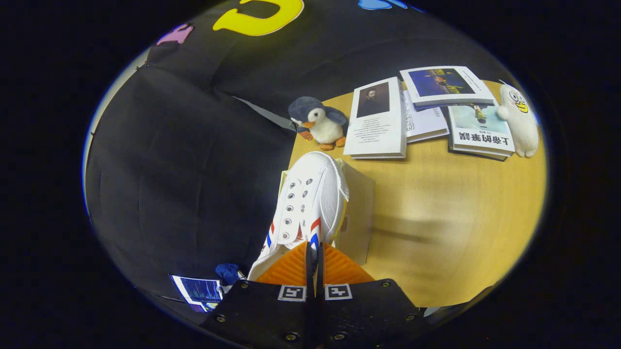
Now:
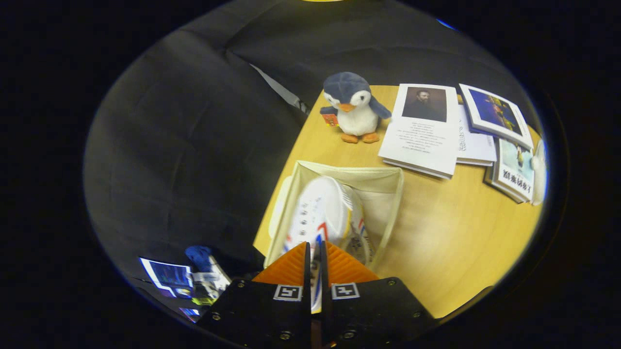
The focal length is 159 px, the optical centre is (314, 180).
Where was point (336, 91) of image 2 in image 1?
[296, 115]
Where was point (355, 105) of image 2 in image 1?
[313, 121]
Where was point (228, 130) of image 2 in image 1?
[235, 159]
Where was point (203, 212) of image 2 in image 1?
[226, 231]
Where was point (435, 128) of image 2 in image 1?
[381, 119]
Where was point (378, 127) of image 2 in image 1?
[344, 132]
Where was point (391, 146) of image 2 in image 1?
[351, 144]
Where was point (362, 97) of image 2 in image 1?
[315, 114]
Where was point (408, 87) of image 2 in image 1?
[360, 90]
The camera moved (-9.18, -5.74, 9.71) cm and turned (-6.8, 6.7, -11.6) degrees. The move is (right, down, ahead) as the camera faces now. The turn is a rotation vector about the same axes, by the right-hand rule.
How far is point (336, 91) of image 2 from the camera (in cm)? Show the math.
Match in image 1: (296, 115)
Lens distortion: too large to triangulate
Estimated depth ≈ 26.8 cm
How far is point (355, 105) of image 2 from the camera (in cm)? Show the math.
Match in image 1: (313, 121)
Lens distortion: too large to triangulate
Estimated depth ≈ 28.8 cm
